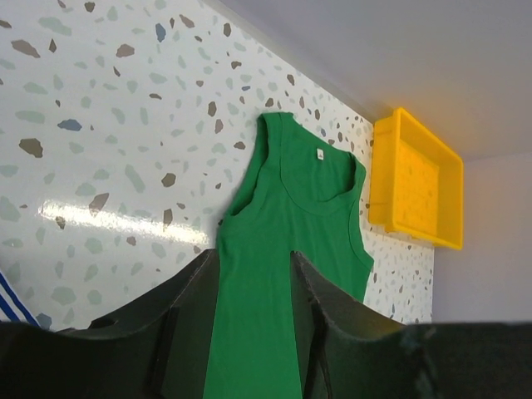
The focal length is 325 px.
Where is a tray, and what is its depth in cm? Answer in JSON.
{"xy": [415, 183], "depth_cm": 80.5}
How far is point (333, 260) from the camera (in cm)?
56.1
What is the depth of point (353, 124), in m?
0.637
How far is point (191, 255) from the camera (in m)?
0.385
